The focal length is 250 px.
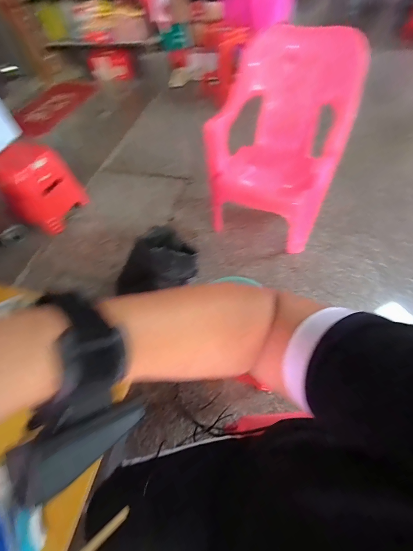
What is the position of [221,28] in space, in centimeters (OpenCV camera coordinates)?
(9.7, -165.3, 170.4)

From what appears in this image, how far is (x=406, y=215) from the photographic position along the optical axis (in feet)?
4.04

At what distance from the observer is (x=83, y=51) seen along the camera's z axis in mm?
2048

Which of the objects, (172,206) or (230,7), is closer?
(172,206)

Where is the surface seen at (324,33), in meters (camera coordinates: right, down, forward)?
(0.384, -0.788, 0.831)

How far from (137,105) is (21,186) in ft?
4.05

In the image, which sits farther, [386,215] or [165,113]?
[165,113]

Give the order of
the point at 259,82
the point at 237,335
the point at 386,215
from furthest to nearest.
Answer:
the point at 386,215 → the point at 259,82 → the point at 237,335

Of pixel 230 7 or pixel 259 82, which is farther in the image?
pixel 230 7

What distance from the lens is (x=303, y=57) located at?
2.928ft

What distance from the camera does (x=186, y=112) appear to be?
1.58 m

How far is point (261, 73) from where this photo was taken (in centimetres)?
102.0

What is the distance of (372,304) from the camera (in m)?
1.01

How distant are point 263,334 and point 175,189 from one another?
4.313 ft

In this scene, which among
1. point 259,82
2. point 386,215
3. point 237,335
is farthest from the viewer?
point 386,215

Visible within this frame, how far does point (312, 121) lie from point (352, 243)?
53.3 centimetres

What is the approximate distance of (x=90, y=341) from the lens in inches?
5.05

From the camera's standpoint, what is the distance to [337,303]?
1.03 metres

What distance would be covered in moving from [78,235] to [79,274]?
302mm

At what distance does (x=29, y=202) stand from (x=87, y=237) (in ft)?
0.93

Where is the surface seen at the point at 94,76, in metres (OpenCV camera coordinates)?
(-0.929, -1.653, 2.117)

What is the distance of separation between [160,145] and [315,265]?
4.209 ft

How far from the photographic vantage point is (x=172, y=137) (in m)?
1.68
